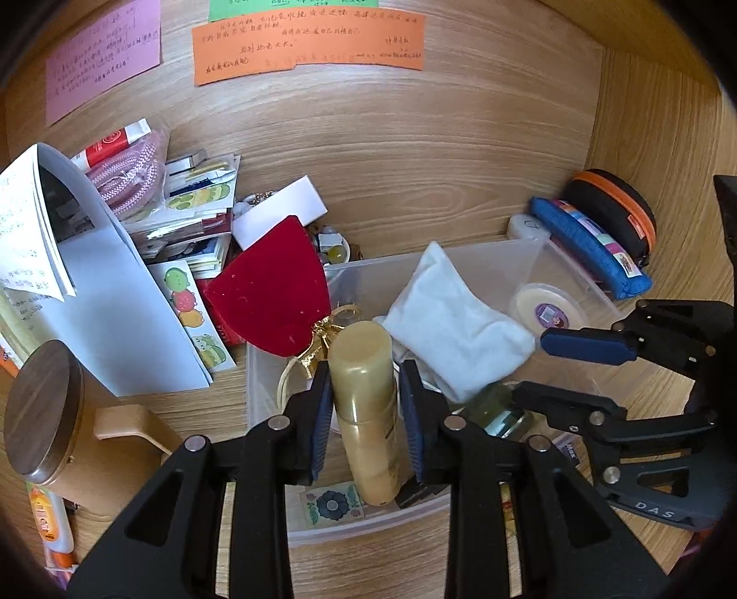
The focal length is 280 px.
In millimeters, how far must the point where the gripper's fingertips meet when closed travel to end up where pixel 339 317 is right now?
61

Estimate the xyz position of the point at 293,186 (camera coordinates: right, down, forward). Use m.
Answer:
(-0.054, -0.080, 0.186)

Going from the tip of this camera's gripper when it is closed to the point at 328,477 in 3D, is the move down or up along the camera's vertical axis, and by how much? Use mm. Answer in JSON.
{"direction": "down", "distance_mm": 80}

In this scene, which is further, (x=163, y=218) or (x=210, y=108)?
(x=210, y=108)

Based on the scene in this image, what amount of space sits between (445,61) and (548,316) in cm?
25.2

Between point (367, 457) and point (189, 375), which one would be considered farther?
point (189, 375)

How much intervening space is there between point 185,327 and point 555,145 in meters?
0.48

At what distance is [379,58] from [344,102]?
0.06 metres

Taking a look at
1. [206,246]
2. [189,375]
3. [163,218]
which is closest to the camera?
[163,218]

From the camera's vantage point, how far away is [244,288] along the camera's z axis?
0.443 feet

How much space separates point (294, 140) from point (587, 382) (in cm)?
34.6

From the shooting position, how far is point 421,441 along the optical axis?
0.07 m

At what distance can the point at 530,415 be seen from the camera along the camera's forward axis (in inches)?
5.31

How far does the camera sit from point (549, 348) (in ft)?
0.45

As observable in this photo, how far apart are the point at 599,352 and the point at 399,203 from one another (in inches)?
9.68

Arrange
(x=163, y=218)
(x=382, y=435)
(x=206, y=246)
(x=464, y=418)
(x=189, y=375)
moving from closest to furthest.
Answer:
(x=464, y=418) → (x=382, y=435) → (x=163, y=218) → (x=206, y=246) → (x=189, y=375)

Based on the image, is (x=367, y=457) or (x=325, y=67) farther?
(x=325, y=67)

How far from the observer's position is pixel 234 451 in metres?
0.07

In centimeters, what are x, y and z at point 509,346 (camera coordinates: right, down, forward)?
(8.3, 2.8, 15.3)

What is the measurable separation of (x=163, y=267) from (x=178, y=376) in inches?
3.76

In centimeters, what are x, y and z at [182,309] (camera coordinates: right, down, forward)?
(-12.7, 0.7, 16.2)

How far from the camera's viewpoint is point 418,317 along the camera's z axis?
0.17m

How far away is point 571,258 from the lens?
30.7cm

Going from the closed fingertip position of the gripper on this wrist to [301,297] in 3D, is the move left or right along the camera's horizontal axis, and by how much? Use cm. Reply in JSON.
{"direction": "left", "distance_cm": 3.9}

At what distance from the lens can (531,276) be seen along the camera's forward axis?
252 millimetres

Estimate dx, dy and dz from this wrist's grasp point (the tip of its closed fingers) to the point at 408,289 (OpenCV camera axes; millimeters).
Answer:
(25, -41, 48)

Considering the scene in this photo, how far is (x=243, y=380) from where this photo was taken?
20.6cm
